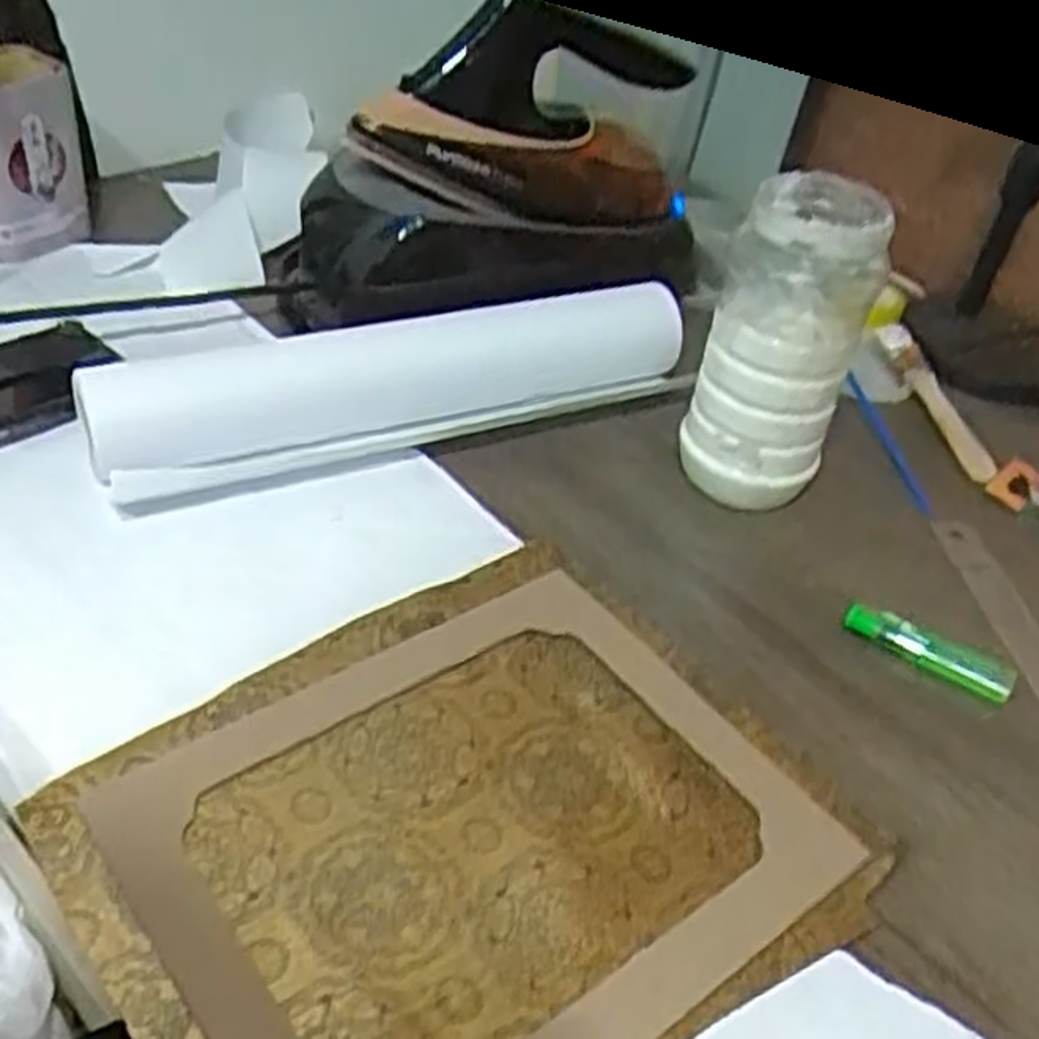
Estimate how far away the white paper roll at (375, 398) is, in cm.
62.1
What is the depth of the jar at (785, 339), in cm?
59.4
